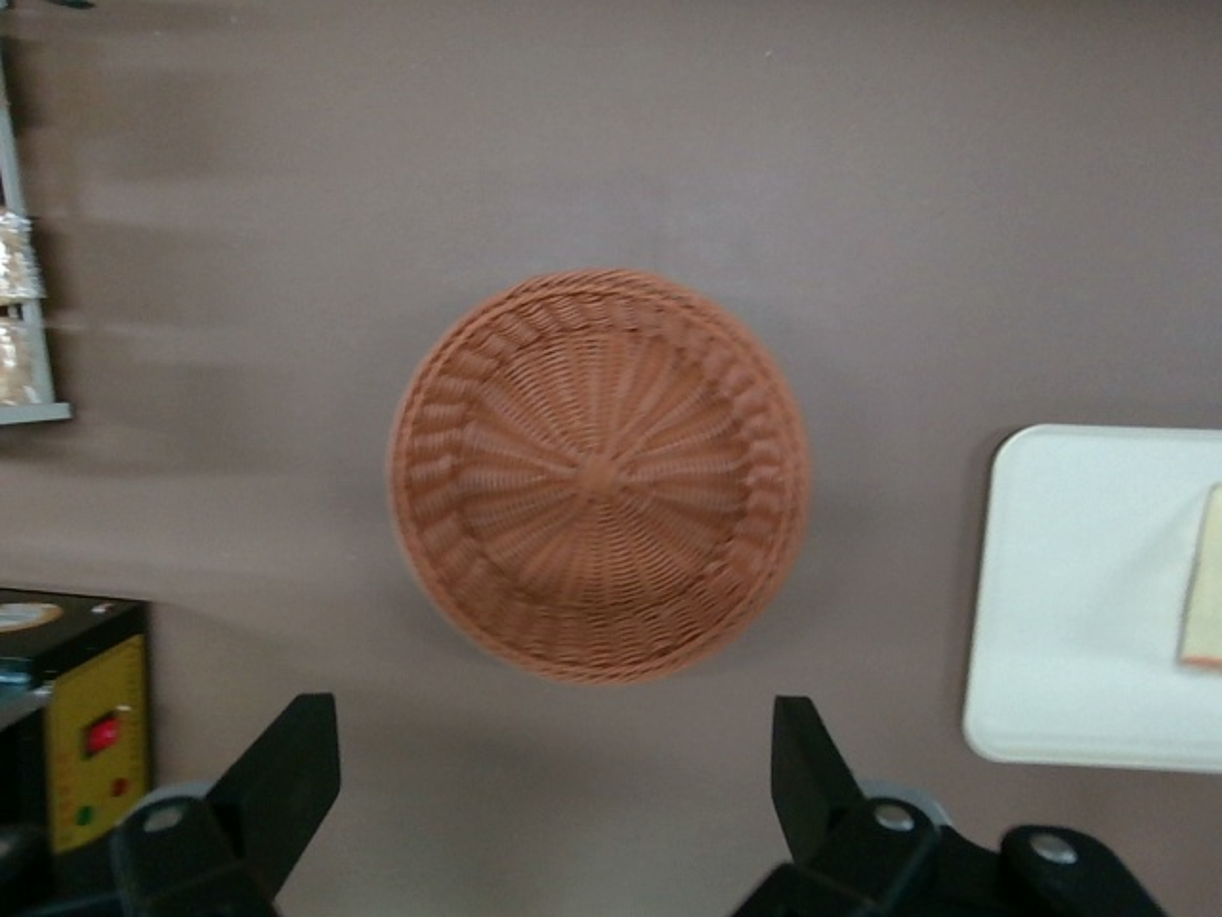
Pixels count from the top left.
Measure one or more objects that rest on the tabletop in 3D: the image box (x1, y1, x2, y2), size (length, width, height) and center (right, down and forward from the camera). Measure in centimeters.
- round wicker basket: [390, 271, 810, 682], [28.5, 28.3, 5.9], [-0.8, 1.6, 54.2] cm

